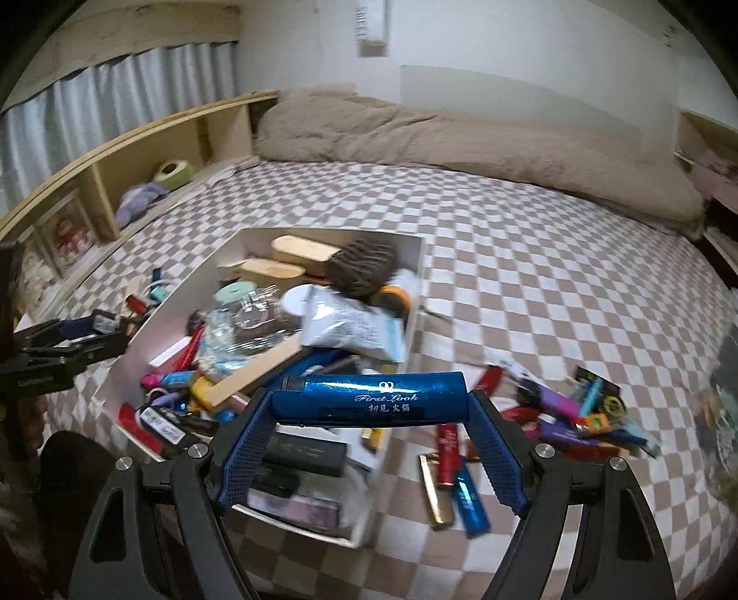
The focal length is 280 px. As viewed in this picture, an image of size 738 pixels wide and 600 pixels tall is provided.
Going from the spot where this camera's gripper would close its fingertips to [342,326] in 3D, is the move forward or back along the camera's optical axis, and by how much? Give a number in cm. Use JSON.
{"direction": "forward", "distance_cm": 11.9}

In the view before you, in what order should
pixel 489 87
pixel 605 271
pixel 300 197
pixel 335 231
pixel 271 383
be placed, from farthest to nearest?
1. pixel 489 87
2. pixel 300 197
3. pixel 605 271
4. pixel 335 231
5. pixel 271 383

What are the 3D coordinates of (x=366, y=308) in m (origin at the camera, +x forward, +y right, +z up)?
(0.285, -0.005, 0.009)

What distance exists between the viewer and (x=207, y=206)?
0.694 metres

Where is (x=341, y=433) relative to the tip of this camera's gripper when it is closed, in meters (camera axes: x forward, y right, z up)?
(0.070, -0.024, -0.049)

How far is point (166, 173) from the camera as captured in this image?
0.732m

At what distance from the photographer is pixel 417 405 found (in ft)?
0.348

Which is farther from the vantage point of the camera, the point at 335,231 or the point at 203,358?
the point at 335,231

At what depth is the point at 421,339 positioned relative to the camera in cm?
35.5

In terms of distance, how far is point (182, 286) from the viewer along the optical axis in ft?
0.914

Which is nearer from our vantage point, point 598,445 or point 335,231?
point 598,445

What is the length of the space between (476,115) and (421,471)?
1.150m

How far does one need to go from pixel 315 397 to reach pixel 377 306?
0.635ft

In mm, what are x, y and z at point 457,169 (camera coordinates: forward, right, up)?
(848, 292, 505)

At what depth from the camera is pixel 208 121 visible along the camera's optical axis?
0.895 metres

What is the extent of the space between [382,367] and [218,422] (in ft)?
0.494

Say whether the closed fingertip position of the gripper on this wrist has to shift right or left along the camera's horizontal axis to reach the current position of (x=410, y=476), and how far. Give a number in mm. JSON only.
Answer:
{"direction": "right", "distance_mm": 35}

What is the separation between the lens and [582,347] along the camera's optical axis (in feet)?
1.072

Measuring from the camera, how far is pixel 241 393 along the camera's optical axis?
0.204 meters

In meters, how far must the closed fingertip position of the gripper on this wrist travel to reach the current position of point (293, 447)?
0.080

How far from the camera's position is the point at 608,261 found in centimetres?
47.8

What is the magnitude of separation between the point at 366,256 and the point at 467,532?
294 mm

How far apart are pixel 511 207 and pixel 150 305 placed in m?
0.842

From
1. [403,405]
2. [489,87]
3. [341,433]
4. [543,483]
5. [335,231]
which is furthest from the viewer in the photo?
[489,87]

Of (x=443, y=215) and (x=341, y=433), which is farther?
(x=443, y=215)

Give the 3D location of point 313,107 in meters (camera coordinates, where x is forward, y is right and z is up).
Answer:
(0.872, -0.224, 0.816)

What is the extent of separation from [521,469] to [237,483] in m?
0.082
